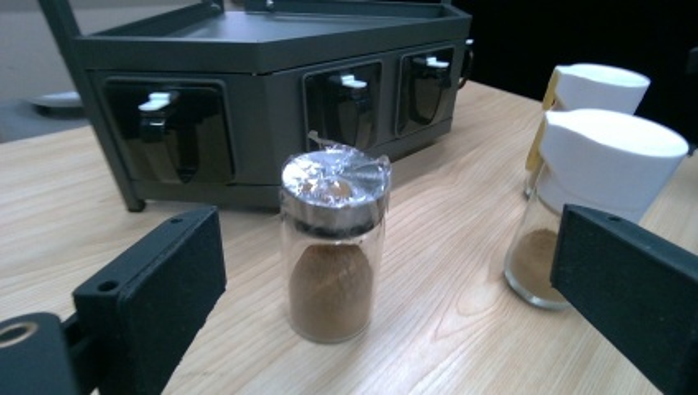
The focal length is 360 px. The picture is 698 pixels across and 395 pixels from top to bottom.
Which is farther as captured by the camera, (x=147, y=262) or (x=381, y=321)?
(x=381, y=321)

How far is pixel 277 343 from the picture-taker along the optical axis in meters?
0.23

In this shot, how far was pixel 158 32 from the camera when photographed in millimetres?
342

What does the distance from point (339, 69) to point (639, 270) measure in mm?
265

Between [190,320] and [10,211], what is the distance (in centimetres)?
36.7

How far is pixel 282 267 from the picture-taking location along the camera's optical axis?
28.6 cm

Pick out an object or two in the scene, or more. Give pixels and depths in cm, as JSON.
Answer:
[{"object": "dark corner rack", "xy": [264, 56], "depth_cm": 25.3}, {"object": "foil-topped jar", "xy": [333, 247], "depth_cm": 18.8}]

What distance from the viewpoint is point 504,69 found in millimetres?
950

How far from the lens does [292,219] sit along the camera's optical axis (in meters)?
0.19

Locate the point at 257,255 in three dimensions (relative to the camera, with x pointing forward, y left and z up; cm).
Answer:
(29.4, 7.5, -4.7)

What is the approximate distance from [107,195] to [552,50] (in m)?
0.94

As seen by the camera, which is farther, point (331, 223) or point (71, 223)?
point (71, 223)

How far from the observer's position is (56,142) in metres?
0.44

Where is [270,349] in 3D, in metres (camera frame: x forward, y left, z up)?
(0.225, 0.050, -0.096)

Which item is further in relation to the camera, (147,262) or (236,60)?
(236,60)

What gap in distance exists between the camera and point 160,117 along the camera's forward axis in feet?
0.83

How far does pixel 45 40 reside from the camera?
1151 millimetres

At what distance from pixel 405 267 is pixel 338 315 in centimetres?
9.4
